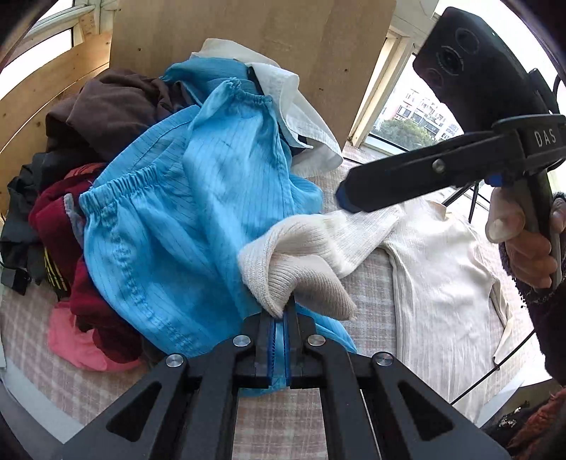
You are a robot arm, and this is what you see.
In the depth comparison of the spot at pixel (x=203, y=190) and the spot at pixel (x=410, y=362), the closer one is the spot at pixel (x=203, y=190).
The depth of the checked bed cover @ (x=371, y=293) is 0.283 meters.
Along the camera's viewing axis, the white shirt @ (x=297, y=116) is 0.247 meters out.
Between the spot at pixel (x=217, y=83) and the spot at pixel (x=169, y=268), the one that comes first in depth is the spot at pixel (x=169, y=268).
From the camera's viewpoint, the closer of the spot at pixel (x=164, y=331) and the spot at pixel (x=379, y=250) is the spot at pixel (x=164, y=331).
